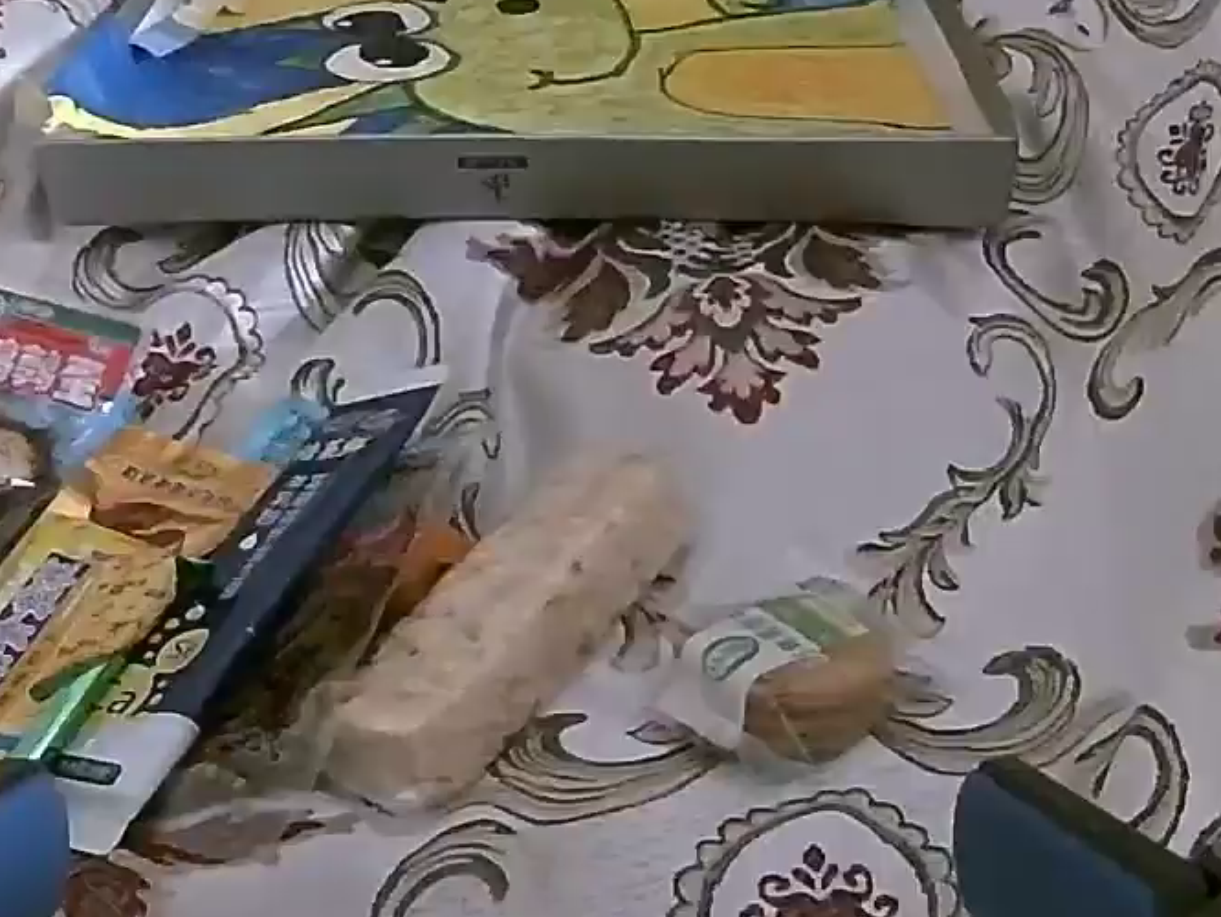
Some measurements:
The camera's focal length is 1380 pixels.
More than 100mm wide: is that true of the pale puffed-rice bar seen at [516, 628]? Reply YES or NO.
NO.
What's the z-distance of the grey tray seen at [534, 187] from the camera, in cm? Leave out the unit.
46.4
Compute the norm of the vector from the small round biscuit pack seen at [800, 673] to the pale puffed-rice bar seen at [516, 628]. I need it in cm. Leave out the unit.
7.0
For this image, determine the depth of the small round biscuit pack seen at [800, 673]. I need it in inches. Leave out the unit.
12.2
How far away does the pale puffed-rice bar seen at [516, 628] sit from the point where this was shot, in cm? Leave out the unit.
33.3
